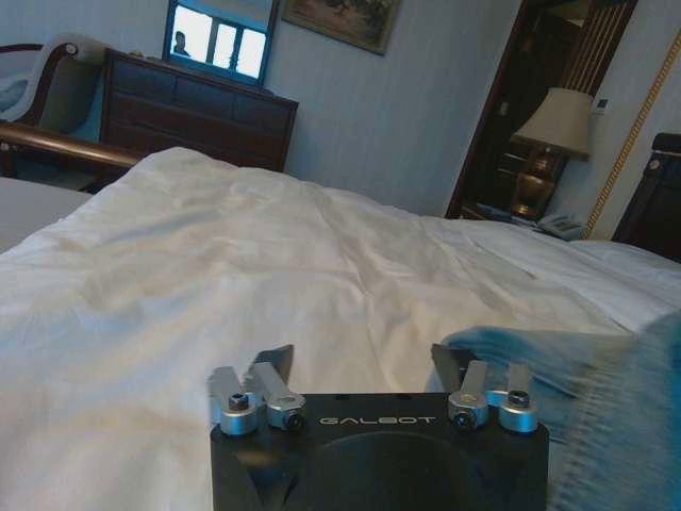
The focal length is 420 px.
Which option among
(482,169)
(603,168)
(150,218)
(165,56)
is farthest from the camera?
(482,169)

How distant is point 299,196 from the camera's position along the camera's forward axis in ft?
3.758

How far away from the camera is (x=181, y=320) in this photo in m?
0.424

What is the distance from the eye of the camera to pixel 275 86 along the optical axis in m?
3.142

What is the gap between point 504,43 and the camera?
339.1 cm

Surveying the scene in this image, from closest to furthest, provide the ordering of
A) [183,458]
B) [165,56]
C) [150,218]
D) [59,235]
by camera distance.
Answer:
[183,458]
[59,235]
[150,218]
[165,56]

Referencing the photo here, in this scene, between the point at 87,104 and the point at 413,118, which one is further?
the point at 413,118

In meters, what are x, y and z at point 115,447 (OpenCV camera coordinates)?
(-0.152, 0.126, 0.279)

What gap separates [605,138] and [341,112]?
6.076 ft

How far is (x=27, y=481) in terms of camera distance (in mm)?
238

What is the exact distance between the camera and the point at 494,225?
1.512m

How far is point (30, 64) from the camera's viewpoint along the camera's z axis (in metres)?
2.675

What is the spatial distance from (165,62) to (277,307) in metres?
2.867

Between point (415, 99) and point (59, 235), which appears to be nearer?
point (59, 235)

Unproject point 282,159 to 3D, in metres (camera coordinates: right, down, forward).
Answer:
(-0.405, -0.695, 2.885)

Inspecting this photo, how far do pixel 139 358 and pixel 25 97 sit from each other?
2.593m

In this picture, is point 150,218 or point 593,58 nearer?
point 150,218

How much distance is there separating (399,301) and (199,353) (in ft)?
1.119

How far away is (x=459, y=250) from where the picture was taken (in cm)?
114.7

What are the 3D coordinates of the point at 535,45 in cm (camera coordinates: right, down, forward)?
(152.2, -168.4, 326.0)

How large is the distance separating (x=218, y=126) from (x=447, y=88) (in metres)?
1.892

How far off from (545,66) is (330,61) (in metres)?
1.673

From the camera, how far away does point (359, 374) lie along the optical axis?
0.471 m
